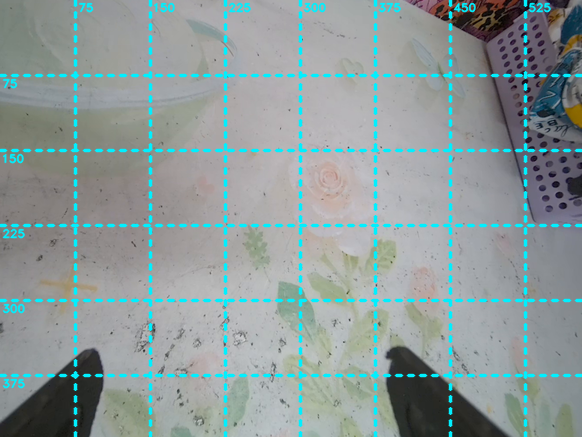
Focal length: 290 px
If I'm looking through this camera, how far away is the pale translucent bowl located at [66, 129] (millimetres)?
194
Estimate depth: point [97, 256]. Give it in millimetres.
189
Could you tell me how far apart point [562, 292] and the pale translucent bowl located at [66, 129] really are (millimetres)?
641
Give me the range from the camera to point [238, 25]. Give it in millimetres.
303
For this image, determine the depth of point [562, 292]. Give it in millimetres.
489
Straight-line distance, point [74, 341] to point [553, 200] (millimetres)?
601
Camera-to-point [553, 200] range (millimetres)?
481
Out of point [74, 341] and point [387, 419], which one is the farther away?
point [387, 419]
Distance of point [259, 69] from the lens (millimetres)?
303
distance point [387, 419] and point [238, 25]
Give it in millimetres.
386
